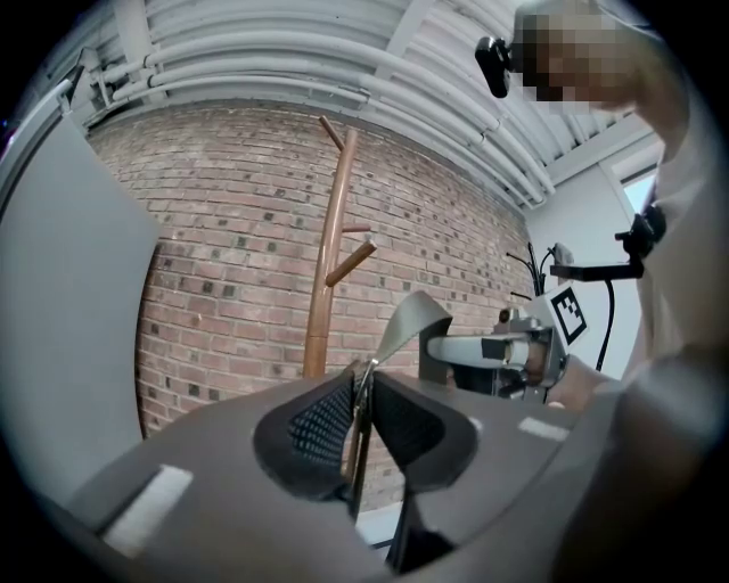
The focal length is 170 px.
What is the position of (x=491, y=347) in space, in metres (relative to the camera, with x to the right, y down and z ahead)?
(0.115, 0.052, 0.129)

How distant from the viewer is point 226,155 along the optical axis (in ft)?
1.740

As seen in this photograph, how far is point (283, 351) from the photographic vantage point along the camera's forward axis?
50.6 cm

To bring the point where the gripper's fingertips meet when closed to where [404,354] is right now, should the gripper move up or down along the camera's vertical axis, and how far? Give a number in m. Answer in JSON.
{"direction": "down", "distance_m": 0.202}

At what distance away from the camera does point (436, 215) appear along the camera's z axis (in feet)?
2.812

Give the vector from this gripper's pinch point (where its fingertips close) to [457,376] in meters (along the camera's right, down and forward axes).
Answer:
(0.093, 0.040, 0.050)

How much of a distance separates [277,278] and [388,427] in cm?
56.1

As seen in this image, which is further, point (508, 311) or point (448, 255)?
point (448, 255)

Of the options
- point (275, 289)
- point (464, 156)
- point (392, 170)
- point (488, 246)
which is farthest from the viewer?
point (464, 156)

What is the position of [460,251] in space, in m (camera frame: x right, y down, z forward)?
(0.542, -0.219, 0.869)

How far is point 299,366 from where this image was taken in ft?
1.684

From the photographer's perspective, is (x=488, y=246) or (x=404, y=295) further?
(x=488, y=246)

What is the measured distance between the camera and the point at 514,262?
1110 millimetres

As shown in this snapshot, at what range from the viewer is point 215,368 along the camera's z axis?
0.420 m

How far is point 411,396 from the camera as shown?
6.9cm

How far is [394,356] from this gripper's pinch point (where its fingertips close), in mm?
567

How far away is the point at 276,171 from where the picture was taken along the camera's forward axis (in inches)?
23.57

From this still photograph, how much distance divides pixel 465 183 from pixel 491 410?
1.529m

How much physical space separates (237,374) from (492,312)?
126.3 centimetres

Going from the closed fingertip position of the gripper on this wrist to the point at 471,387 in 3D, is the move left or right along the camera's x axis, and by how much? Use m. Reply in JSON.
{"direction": "right", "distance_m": 0.113}

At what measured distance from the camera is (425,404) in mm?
60

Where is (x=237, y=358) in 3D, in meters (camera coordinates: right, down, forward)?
(-0.401, 0.217, 0.452)

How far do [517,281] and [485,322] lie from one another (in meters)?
0.614

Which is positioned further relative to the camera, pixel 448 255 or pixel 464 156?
pixel 464 156

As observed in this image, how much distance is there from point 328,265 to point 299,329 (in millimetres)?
362

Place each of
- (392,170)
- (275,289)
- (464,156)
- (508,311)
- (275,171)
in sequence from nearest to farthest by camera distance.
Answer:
(508,311) → (275,289) → (275,171) → (392,170) → (464,156)

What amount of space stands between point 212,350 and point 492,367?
0.682m
